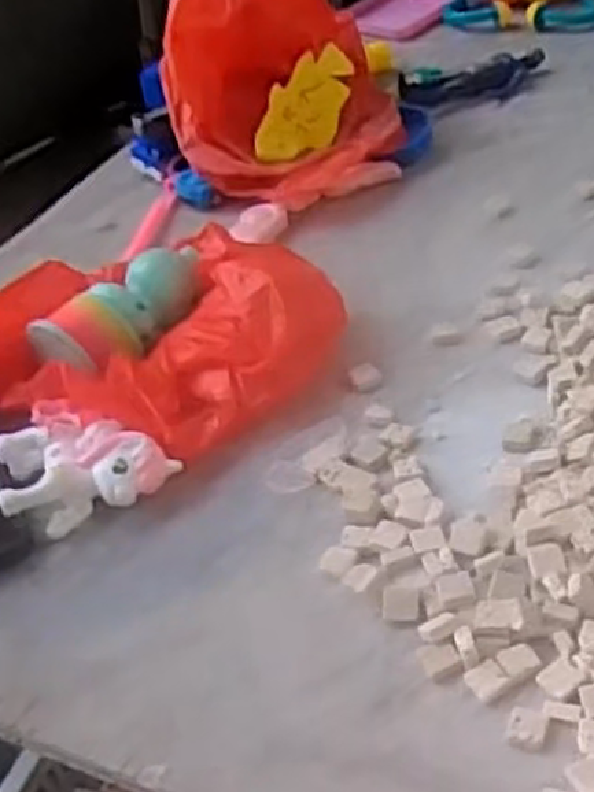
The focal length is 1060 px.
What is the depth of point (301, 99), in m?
0.759
